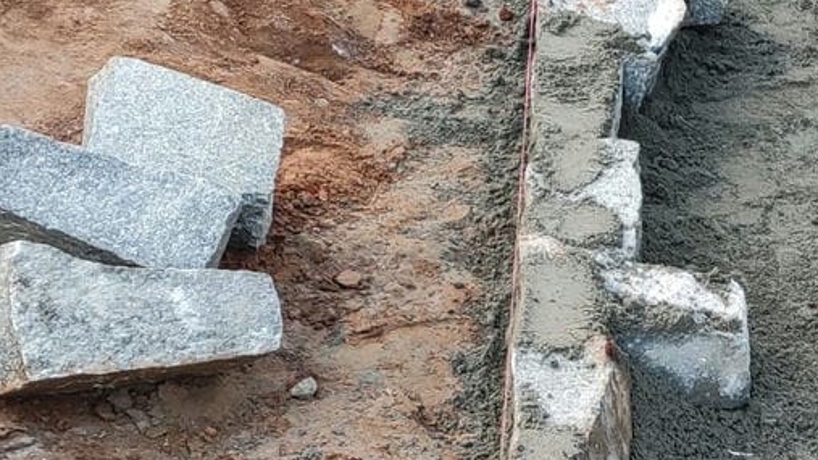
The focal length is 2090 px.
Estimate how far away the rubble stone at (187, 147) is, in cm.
346.3
